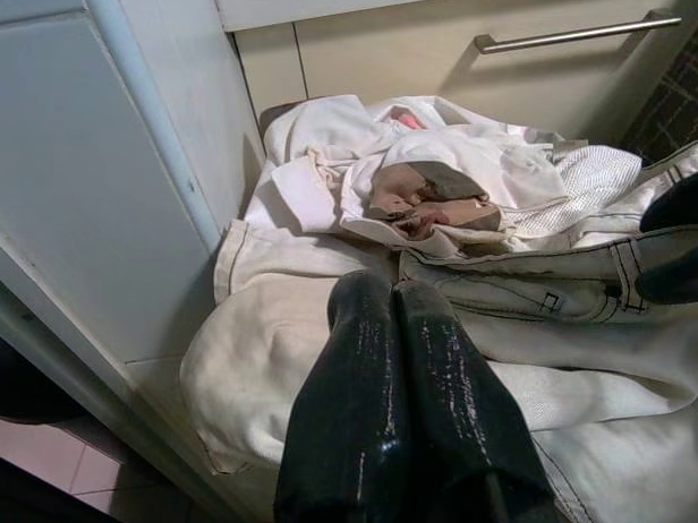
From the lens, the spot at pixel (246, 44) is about 430 millimeters away.
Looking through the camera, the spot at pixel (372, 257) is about 338 millimeters away.
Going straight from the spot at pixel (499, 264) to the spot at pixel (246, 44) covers 311 millimeters.
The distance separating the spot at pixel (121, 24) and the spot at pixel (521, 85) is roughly 410 millimeters.
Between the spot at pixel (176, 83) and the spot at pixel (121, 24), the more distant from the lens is the spot at pixel (176, 83).
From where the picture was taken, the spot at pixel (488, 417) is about 61 millimeters away.
